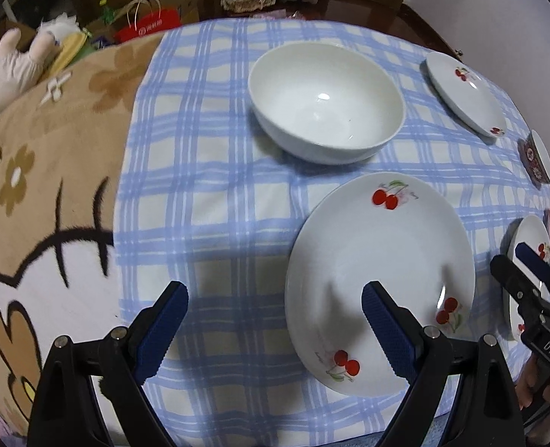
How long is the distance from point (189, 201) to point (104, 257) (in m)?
0.101

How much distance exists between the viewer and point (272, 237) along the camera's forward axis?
0.579 ft

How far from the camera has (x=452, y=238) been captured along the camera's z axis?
0.174 metres

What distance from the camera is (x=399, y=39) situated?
0.885 feet

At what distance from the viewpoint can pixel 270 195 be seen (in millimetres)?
181

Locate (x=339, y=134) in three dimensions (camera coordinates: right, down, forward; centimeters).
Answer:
(6.5, -8.9, 21.4)

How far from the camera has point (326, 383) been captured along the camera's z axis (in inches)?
5.48

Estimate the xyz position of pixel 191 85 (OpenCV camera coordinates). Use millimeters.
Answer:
(-92, -151, 210)

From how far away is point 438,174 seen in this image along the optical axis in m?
0.200

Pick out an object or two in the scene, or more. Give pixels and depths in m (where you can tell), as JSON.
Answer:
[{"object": "blue-checked cloth", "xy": [210, 170], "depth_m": 0.185}, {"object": "brown cartoon blanket", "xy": [52, 185]}, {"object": "plain white bowl", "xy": [325, 98], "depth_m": 0.215}]

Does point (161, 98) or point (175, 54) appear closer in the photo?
point (161, 98)

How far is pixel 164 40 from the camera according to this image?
0.746ft

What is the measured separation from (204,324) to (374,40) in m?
0.426

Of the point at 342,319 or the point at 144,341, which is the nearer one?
the point at 144,341

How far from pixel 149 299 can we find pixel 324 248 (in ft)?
0.478

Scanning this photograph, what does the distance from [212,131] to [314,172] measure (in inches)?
3.94

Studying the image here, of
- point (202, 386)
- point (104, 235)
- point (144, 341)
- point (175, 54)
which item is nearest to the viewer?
point (144, 341)

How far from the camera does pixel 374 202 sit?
7.34 inches
